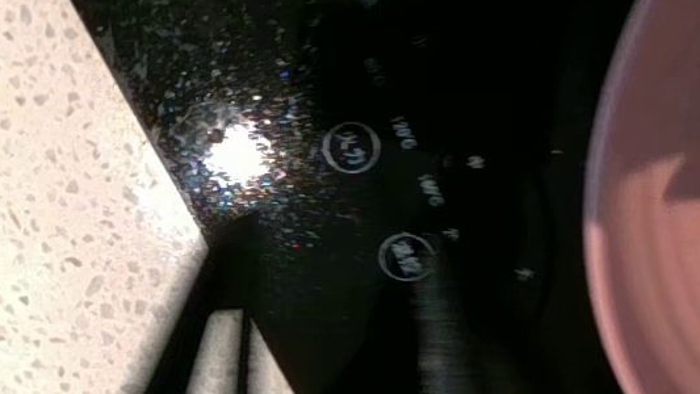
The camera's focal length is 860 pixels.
* **d_depth(the spot at 25,326, the spot at 596,210):** 63 millimeters
* **depth order the spot at 146,309 vs the spot at 662,176 - farther:** The spot at 146,309
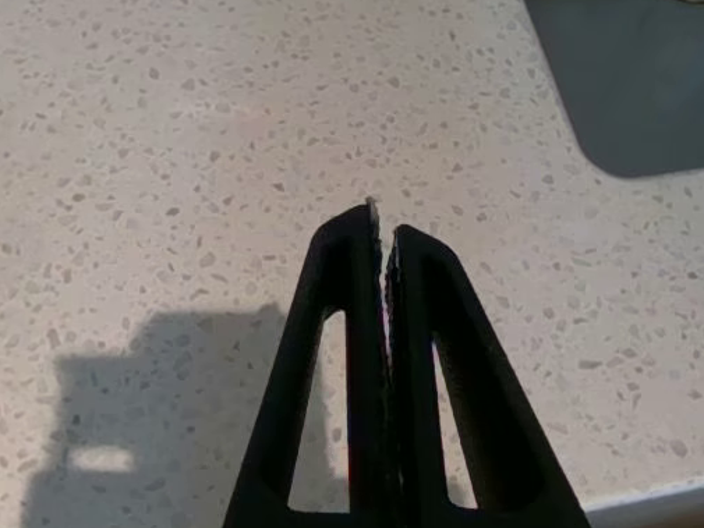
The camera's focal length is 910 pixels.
* **d_depth(the spot at 633,105, the spot at 102,358):** 348 millimeters
* **depth order the spot at 650,64 vs the spot at 52,321 - farther:** The spot at 650,64
